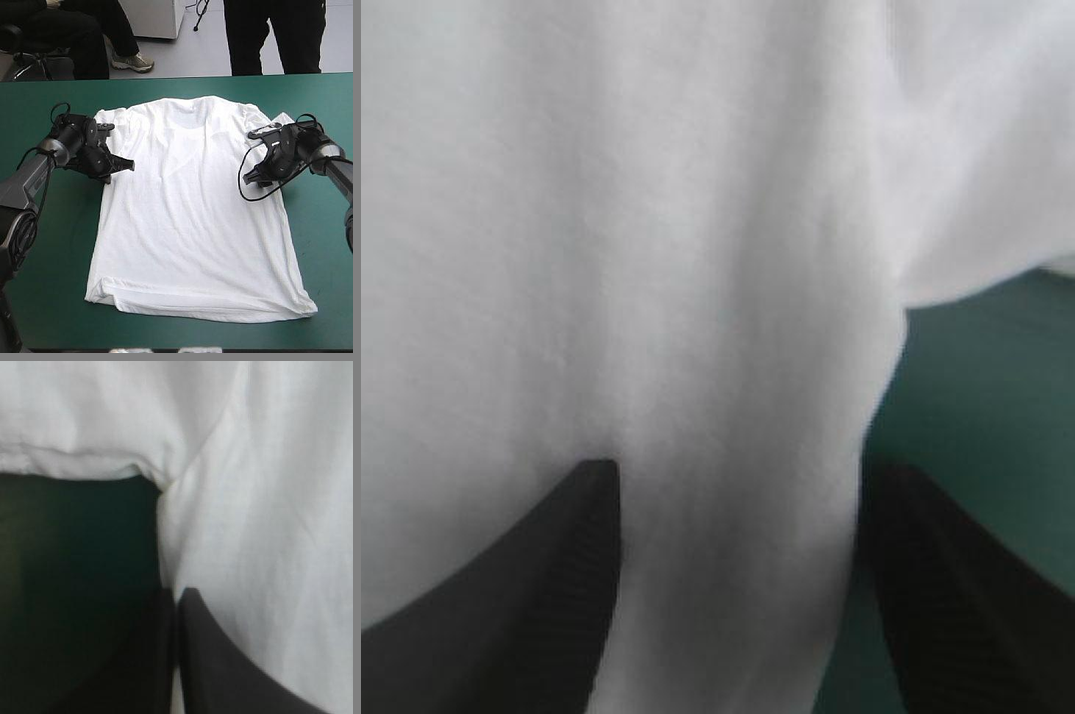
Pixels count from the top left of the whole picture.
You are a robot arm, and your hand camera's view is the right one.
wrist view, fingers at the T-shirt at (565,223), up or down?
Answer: Looks like up.
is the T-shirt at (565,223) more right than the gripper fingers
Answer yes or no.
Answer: no
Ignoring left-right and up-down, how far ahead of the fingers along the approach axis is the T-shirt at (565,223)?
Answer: About 13 mm.
